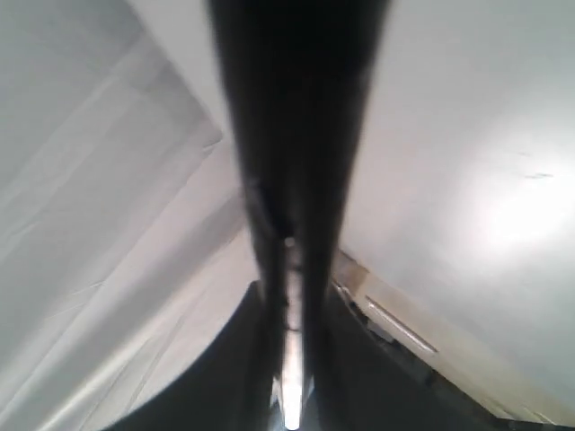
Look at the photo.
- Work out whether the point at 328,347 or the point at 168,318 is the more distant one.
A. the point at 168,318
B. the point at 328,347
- A
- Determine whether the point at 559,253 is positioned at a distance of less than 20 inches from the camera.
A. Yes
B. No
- A
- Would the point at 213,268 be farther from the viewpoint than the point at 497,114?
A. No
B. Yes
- B
